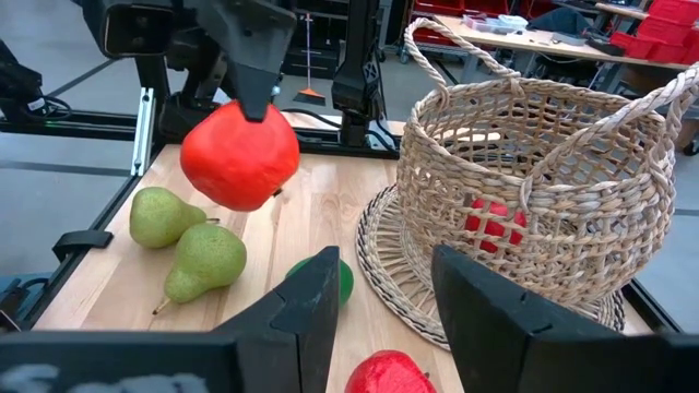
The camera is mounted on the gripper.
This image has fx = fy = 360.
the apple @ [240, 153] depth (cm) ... 21
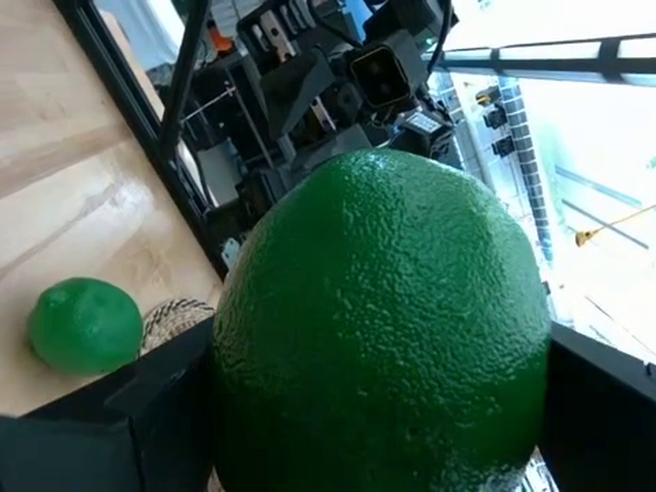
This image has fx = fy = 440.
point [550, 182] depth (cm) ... 430
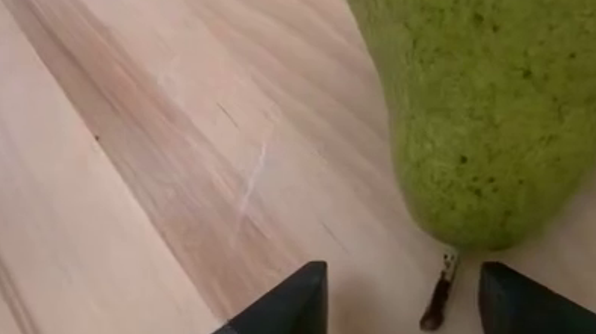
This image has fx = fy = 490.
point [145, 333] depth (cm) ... 13
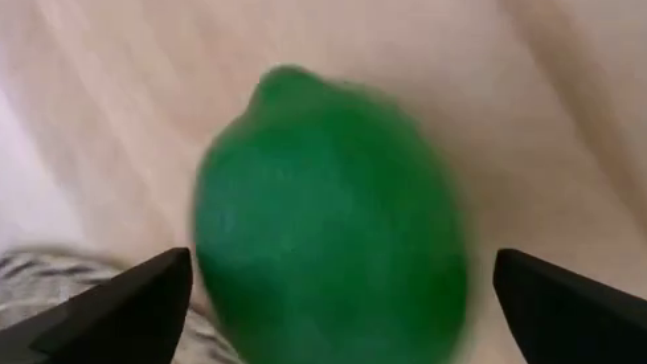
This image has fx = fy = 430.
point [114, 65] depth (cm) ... 17
